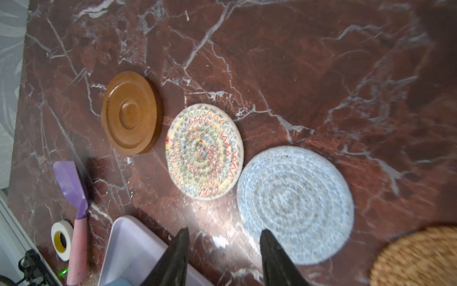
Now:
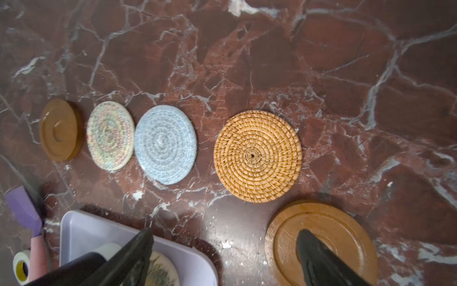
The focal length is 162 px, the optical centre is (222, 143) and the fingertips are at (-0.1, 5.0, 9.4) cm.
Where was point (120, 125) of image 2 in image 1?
[222, 146]
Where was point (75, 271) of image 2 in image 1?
out of view
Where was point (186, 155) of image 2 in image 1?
[326, 240]
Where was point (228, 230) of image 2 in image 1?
out of view
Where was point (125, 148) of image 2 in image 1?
[222, 181]
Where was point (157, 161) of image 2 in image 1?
[269, 223]
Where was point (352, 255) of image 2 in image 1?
out of view
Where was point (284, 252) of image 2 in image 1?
out of view
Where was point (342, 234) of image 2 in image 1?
out of view
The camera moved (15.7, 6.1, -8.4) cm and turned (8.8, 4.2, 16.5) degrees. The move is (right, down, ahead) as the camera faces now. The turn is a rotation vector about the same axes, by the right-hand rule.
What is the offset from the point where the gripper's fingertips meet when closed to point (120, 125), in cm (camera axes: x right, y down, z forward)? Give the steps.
Same point in image 1: (222, 146)
Lens distortion: small
Corrected for the turn = (222, 146) rotated by (-8.8, -4.2, -16.5) degrees = (215, 172)
Shift in x = 215 - 120 = 95 px
Pixels from centre = 215 - 222 = -7 px
Depth = (focal length * move right - pixels from centre * move ahead) / shift = (162 * 15.7 - (-7) * (-8.4)) / 95 = (2543.4 - 58.8) / 95 = 2484.6 / 95 = 26.2 cm
Right of the camera = (x - centre x) * depth / focal length = (120 - 222) * 26.2 / 162 = -16.5 cm
Down from the camera = (y - centre y) * depth / focal length = (125 - 143) * 26.2 / 162 = -2.9 cm
From the fingertips = (right, down, depth) - fingertips = (-16.5, -2.9, 26.2) - (-0.1, 5.0, 9.4) = (-16.4, -7.9, 16.8) cm
Is that point where the fingertips would close? no
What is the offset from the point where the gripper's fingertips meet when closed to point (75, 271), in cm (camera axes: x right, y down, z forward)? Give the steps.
Same point in image 1: out of view, so can't triangulate
Estimated depth ~ 20.8 cm
Right of the camera ~ -19.0 cm
Down from the camera ~ 15.5 cm
From the fingertips = (right, down, depth) - fingertips = (-19.0, 15.5, 20.8) - (-0.1, 5.0, 9.4) = (-18.9, 10.5, 11.4) cm
Is that point where the fingertips would close? no
